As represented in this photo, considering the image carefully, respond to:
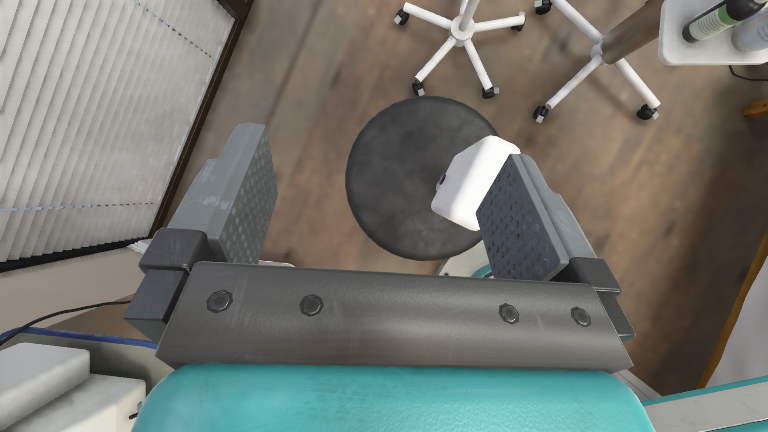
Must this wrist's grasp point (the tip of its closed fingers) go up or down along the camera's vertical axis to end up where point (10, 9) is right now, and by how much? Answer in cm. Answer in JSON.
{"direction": "up", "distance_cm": 36.5}

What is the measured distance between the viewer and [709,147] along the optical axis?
108.3 centimetres

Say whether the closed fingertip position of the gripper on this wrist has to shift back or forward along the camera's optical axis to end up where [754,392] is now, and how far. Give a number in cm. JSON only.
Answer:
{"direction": "forward", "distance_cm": 24.2}

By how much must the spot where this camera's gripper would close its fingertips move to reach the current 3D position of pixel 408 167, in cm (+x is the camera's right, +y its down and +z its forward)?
(4.6, -7.6, 44.9)

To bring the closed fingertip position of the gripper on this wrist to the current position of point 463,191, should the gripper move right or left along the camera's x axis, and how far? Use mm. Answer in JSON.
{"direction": "right", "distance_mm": 81}

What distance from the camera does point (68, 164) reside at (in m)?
0.77

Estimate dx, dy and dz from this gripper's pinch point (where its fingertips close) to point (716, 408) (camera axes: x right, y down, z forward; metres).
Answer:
(0.403, 0.252, 0.234)

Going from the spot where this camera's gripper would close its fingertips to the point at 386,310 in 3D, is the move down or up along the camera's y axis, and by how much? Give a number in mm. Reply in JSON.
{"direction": "down", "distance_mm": 38}

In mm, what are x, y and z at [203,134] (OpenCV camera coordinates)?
(-694, -313, 1154)

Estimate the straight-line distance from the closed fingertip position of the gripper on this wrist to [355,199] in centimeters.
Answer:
46.2

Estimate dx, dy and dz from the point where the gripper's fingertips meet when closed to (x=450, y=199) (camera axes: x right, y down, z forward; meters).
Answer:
(0.072, 0.000, 0.201)

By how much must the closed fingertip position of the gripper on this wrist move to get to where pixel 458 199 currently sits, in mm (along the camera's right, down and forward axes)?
(76, 1, 183)

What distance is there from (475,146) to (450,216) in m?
0.09

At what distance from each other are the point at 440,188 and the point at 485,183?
144mm

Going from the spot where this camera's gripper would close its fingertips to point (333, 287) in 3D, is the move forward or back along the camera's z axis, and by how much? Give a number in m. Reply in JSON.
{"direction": "back", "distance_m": 0.065}

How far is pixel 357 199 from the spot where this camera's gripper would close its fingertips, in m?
0.46

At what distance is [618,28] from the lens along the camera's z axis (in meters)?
0.90

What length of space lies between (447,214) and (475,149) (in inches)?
3.01

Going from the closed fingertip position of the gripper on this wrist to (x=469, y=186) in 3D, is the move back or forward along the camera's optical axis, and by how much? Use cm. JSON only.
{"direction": "forward", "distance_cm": 17.9}

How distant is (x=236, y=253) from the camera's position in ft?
0.30
